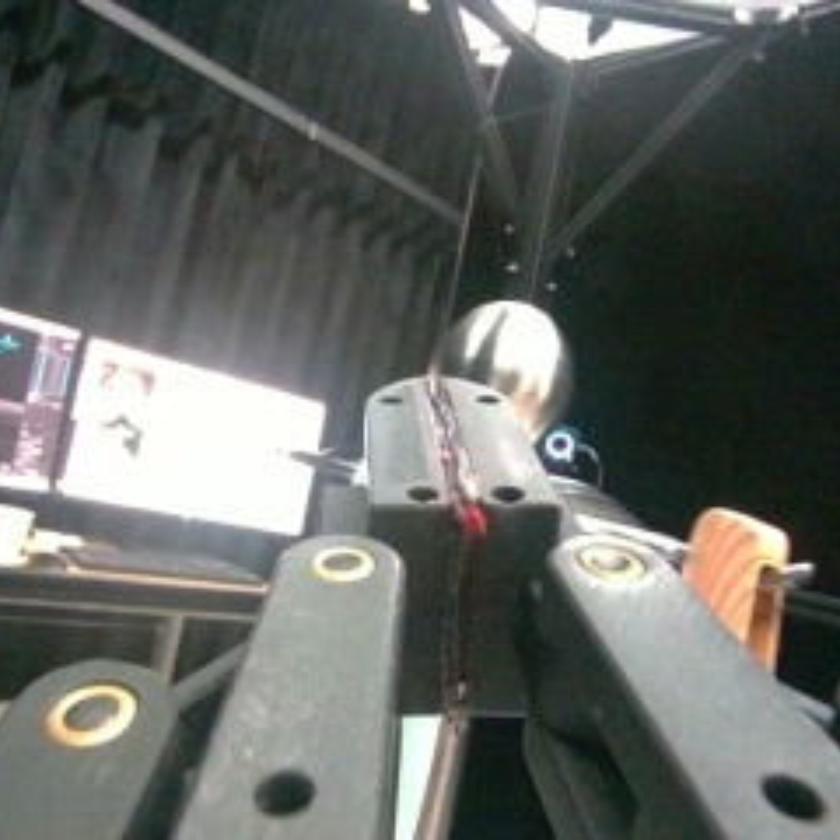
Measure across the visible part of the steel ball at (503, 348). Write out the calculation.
Actual span: about 3.0 cm
Edge pixels: (462, 319), (569, 397)
Span in the image = sqrt((569 - 462)^2 + (397 - 319)^2) = 132 px
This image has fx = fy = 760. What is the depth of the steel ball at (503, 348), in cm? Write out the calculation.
Depth = focal length * actual span / span in the image = 760 * 3.0 / 132 = 17.3 cm
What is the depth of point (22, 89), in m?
1.89
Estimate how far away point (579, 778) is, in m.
0.07
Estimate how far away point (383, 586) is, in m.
0.07
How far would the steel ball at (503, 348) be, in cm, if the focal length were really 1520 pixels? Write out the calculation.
Depth = focal length * actual span / span in the image = 1520 * 3.0 / 132 = 34.5 cm
